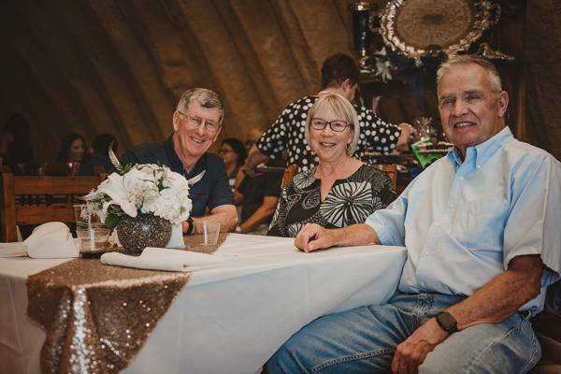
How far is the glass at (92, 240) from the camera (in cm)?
194.0
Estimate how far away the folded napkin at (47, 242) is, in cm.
193.0
